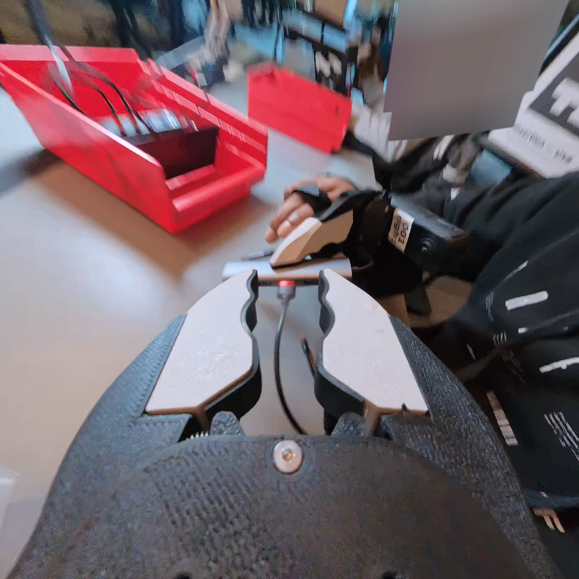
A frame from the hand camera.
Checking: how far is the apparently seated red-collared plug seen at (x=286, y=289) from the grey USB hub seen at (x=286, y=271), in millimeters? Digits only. 19
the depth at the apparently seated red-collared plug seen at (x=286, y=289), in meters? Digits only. 0.197
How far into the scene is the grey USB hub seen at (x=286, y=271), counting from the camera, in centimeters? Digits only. 20.9
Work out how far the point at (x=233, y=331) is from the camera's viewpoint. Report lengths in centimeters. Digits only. 8.6
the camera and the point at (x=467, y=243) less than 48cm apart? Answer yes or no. Yes
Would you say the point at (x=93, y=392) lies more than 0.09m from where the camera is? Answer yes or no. Yes
